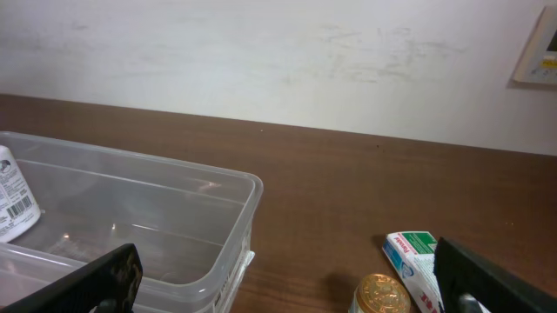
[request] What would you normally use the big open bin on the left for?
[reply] It is normally used for storing or carrying things.
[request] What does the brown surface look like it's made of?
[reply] It looks like it is made of wood or a wood-look material.
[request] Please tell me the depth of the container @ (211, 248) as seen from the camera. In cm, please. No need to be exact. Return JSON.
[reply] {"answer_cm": 31}
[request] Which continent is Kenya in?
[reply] Kenya is in Africa.
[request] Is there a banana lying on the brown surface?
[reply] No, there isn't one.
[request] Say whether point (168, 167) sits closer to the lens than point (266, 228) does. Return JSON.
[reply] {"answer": true}
